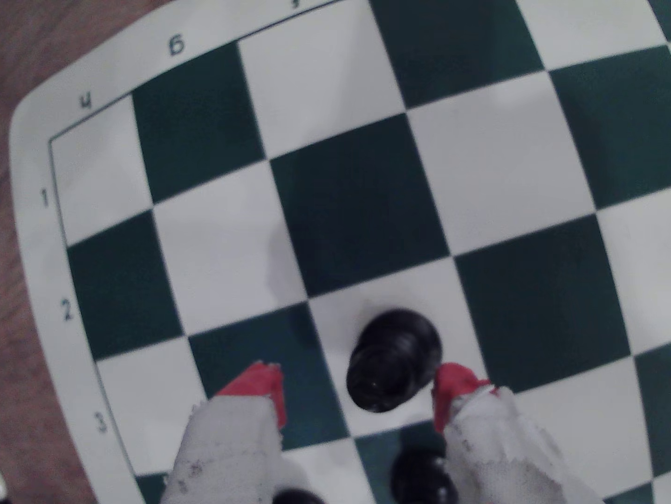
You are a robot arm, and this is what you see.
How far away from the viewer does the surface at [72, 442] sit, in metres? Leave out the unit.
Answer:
0.165
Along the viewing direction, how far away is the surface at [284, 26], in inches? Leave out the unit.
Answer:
5.7
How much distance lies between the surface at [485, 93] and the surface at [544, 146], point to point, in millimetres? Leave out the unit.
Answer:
19
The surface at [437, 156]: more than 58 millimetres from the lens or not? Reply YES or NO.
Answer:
YES
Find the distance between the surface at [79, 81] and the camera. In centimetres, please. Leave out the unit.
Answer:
16.2
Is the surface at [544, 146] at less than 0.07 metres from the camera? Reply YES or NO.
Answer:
NO
